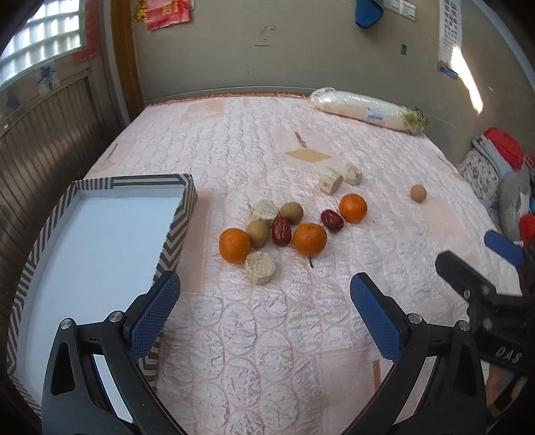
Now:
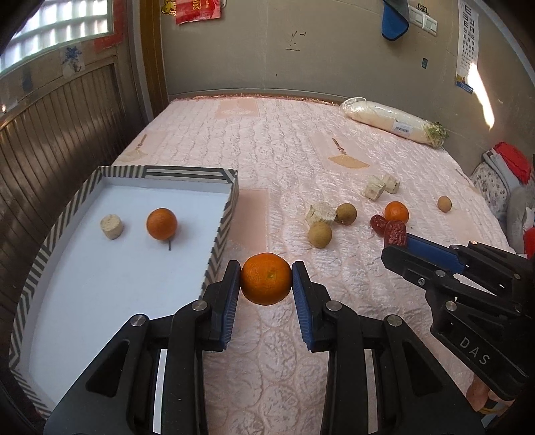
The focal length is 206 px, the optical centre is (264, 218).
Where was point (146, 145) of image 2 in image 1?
[116, 154]
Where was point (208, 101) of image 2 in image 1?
[179, 105]
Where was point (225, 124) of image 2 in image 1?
[188, 127]
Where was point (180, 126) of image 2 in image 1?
[147, 133]
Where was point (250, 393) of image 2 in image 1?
[181, 386]
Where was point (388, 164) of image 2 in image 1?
[355, 154]
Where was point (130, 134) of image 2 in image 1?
[108, 142]
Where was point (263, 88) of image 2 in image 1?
[236, 87]
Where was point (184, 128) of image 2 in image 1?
[151, 134]
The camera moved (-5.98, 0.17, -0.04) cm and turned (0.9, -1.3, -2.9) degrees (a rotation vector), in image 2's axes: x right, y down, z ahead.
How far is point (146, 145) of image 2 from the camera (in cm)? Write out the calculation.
Same point in image 1: (116, 154)
Lens distortion: too large to triangulate
Depth ≈ 33.5 cm
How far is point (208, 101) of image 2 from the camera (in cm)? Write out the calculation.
Same point in image 1: (179, 105)
Lens distortion: too large to triangulate
Depth ≈ 49.8 cm
